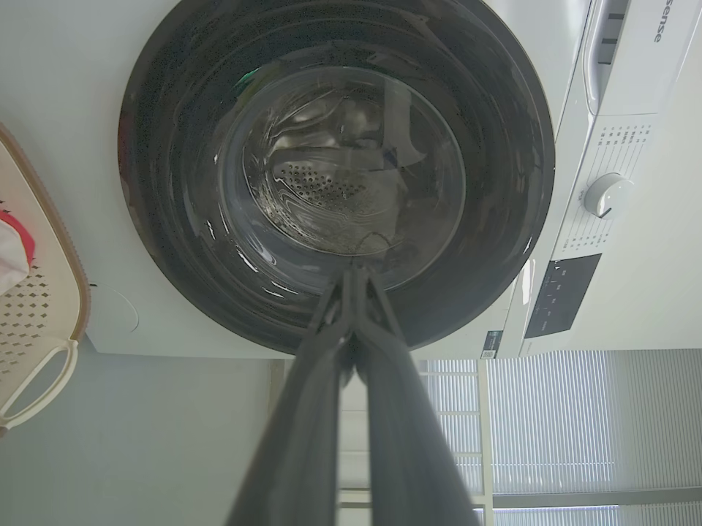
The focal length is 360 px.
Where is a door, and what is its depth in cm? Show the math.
Position in the image: (181, 241)
Edge pixels: (121, 176), (553, 176)
Span in pixels = 553 - 121 = 432 px
Physical span ≈ 48.5 cm
Distance from the camera = focal length · physical span / span in pixels = 360 · 48.5 / 432 = 40.4 cm
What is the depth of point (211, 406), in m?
1.112
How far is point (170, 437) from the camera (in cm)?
89.2
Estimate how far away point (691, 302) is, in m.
0.585
